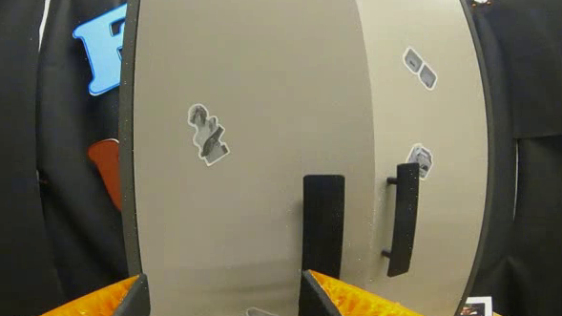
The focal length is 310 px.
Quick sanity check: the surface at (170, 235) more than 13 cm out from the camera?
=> Yep
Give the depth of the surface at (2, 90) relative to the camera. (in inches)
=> 21.3 in
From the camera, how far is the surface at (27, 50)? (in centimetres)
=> 61.7 cm
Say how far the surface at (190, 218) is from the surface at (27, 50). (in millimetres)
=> 850 mm
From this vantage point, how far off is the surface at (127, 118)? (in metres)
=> 0.299 m
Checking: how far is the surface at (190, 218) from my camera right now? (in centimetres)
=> 28.4 cm
